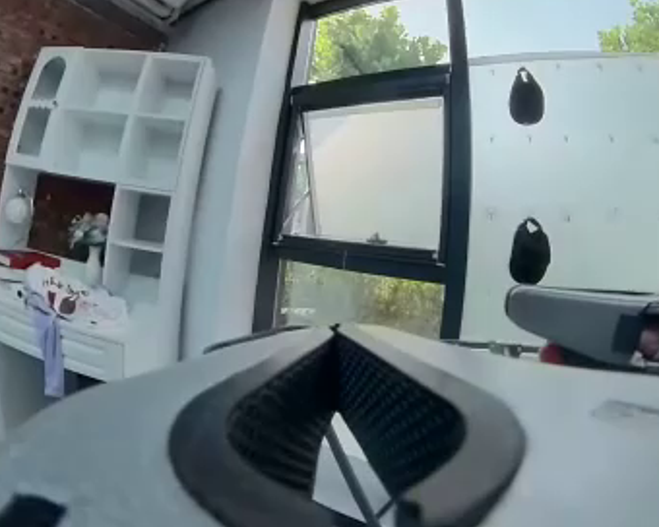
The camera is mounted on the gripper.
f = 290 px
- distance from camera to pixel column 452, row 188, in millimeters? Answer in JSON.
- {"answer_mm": 1052}
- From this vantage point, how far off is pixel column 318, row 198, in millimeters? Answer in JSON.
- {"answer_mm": 1543}
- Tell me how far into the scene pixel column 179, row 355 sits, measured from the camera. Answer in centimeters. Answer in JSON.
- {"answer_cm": 143.3}
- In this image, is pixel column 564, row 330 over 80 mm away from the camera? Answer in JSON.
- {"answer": true}
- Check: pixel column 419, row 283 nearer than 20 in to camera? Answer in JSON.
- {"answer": false}
